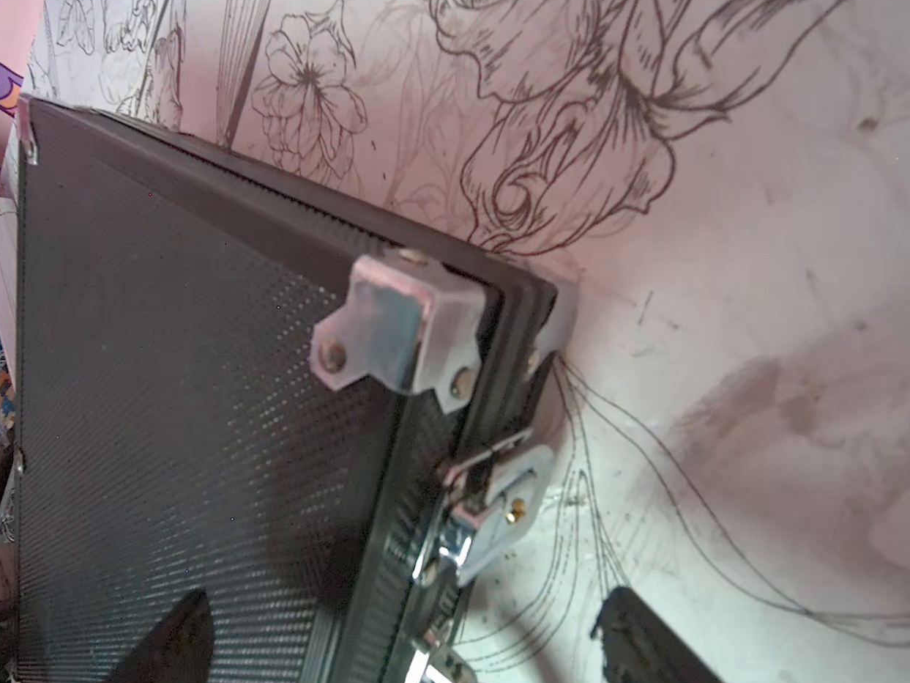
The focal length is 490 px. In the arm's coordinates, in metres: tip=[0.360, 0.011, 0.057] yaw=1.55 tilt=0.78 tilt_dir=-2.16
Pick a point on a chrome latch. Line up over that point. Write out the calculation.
Chrome latch: at (482, 508)
Going straight down, the gripper lands at: (418, 612)
Gap right in the image ~ 0.010 m
Gap up in the image ~ 0.019 m
Image right, in the arm's axes = (cos(yaw), sin(yaw)) = (cos(1.55), sin(1.55)) = (0.021, 1.000)
Image up, in the arm's axes = (-sin(yaw), cos(yaw)) = (-1.000, 0.021)
Move = gap right * image right + gap up * image up = 0.010 * (0.021, 1.000) + 0.019 * (-1.000, 0.021) = (-0.019, 0.010) m
Target = tip + move = (0.360, 0.011) + (-0.019, 0.010) = (0.341, 0.021) m
Length of the move = sqrt((-0.019)**2 + 0.010**2) = 0.021 m
Lined up already (within 0.02 m)? 0.021 >= 0.02, so no
